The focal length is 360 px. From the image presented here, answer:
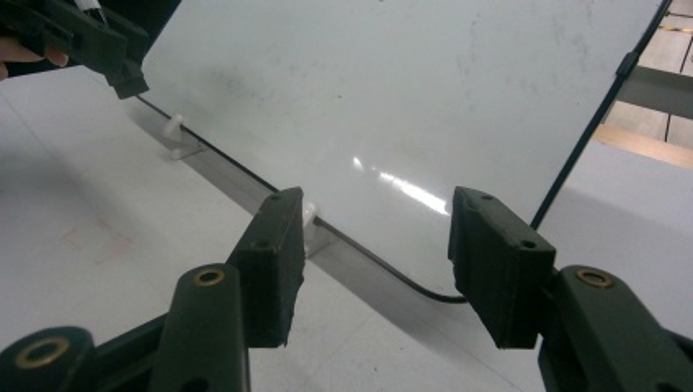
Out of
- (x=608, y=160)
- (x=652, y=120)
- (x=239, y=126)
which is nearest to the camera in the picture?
(x=239, y=126)

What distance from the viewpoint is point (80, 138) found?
343mm

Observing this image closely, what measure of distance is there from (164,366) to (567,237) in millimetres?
274

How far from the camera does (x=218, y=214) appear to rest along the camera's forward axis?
26.3 cm

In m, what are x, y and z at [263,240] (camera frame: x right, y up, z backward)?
(-0.017, -0.010, -0.076)

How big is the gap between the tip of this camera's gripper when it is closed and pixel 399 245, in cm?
8.2

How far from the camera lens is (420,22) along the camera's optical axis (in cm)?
23.1

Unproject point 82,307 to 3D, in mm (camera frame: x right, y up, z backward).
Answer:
(-148, -63, -198)

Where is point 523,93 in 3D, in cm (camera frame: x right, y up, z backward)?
(9.5, 5.4, -18.8)

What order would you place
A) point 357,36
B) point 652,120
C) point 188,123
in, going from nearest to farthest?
point 357,36 → point 188,123 → point 652,120

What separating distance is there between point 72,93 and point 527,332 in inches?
20.51

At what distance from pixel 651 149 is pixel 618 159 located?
0.333 feet

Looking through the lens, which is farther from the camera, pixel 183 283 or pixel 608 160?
pixel 608 160

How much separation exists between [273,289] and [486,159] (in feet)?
0.483

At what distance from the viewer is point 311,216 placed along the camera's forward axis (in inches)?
8.35

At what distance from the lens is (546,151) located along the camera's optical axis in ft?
0.571

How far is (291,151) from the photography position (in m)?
0.241

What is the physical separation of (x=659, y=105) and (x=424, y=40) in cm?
166.0

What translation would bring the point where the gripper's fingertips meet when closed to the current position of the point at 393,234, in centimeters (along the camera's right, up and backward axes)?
(1.7, -1.4, -8.1)

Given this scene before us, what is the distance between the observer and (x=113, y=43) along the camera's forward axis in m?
0.177

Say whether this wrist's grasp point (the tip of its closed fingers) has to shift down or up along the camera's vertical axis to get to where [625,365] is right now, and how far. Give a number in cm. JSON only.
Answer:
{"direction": "down", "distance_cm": 1.7}

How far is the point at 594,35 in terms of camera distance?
0.182 metres

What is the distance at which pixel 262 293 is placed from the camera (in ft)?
0.243

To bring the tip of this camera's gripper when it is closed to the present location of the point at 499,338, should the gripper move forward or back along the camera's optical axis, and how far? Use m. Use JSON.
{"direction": "back", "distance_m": 0.035}

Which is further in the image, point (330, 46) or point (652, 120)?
point (652, 120)

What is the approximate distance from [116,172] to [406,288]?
0.846 feet

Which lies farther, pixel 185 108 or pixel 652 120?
pixel 652 120
